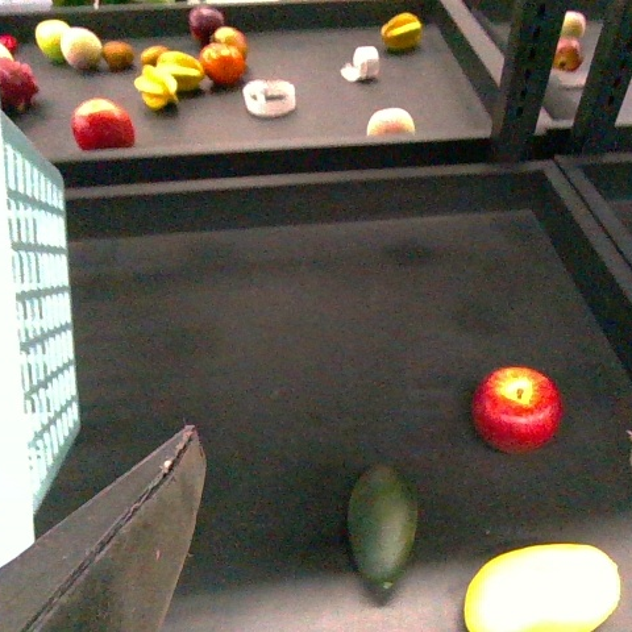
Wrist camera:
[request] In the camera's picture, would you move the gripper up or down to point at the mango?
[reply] down
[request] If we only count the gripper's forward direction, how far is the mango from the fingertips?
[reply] approximately 15.5cm
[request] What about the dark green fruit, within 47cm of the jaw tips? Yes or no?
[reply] yes
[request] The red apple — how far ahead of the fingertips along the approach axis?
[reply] approximately 29.3cm
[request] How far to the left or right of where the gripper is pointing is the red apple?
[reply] right: 13.0cm
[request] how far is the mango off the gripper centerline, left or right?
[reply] right: 12.3cm
